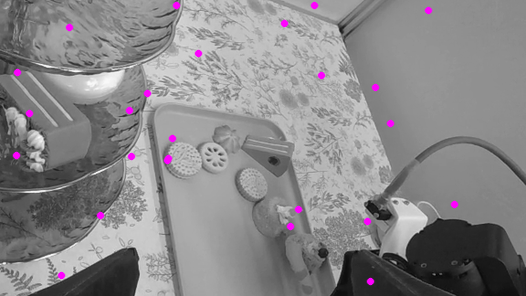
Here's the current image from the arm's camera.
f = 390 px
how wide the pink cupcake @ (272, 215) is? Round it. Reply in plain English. It's about 5 cm across.
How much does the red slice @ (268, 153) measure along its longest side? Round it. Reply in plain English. 7 cm.
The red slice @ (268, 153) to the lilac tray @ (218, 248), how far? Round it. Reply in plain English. That's roughly 16 cm.
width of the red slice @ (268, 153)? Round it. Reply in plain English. 4 cm
